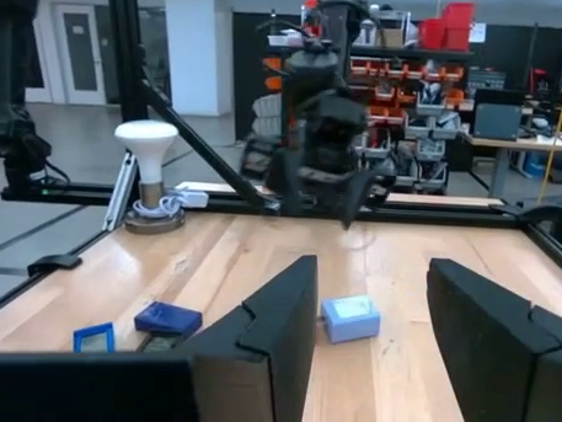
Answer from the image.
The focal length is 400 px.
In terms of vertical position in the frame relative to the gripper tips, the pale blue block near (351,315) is further down.
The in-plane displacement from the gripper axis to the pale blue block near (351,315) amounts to 0.7 centimeters to the right and 20.4 centimeters down.
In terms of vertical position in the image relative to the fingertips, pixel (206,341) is further down.
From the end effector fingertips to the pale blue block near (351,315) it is 32.9 centimeters.
